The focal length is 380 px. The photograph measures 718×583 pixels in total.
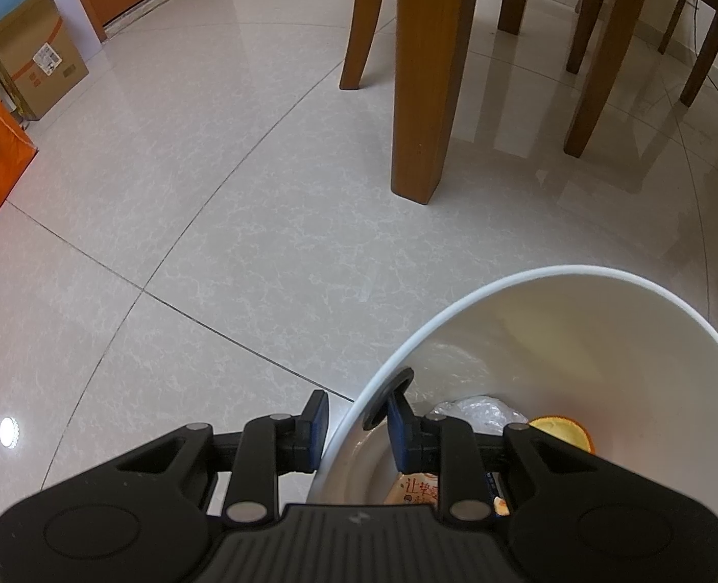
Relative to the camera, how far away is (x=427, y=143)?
39.5cm

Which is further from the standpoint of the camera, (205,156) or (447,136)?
(205,156)

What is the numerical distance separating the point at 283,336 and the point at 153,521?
368mm

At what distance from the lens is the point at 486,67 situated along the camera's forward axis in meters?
0.65

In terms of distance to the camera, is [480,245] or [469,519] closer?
[469,519]

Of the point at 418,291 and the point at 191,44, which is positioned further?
the point at 191,44

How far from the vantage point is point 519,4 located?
0.68 metres

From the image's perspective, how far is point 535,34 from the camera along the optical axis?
75.2 centimetres

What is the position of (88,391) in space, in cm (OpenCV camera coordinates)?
(-34.5, 12.8, 38.6)

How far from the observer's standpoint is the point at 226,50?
0.72 metres

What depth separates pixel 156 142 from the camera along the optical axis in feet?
1.91

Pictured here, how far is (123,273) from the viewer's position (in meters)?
0.46

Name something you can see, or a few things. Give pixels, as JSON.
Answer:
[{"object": "cardboard box", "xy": [37, 53]}, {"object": "orange slice", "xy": [561, 426]}, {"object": "printed wrapper", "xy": [416, 490]}, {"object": "white trash bin", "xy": [567, 271]}, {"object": "clear plastic bag", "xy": [475, 408]}]

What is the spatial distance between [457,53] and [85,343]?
560mm

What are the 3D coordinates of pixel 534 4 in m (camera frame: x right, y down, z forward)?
(0.587, -0.944, 0.883)

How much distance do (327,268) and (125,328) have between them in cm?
27.3

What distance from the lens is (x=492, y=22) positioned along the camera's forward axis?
2.550ft

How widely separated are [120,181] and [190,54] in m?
0.44
